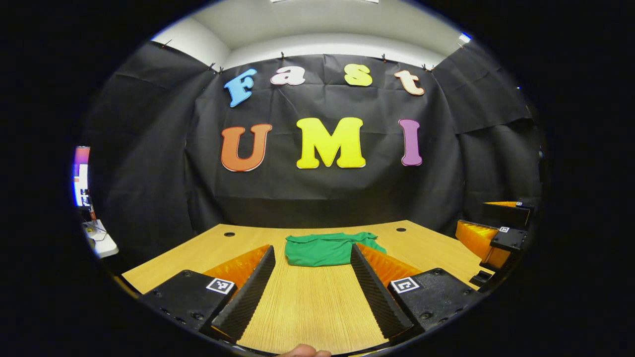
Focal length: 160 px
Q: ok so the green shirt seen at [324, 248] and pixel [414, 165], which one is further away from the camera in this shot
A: pixel [414, 165]
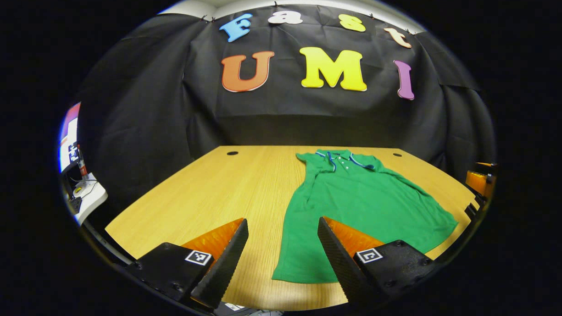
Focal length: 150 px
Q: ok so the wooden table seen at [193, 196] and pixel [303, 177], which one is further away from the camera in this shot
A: pixel [303, 177]
